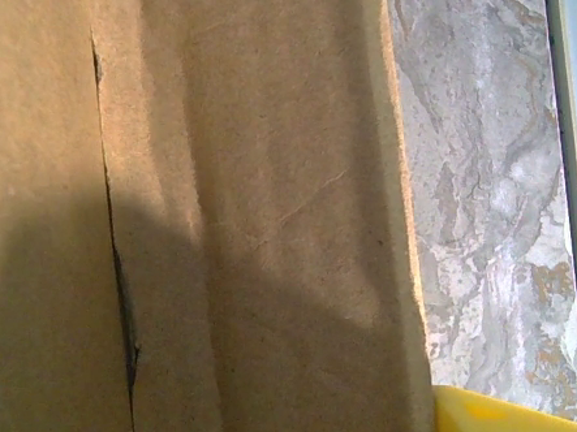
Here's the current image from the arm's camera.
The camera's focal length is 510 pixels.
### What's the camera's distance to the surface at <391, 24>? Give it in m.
0.241 metres

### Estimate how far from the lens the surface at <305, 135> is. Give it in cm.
8.3 centimetres

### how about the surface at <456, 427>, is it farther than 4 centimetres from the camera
yes

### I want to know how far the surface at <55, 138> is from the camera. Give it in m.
0.068 metres

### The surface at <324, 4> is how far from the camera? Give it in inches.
3.3 inches

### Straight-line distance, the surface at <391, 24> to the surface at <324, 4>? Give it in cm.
17.3 centimetres

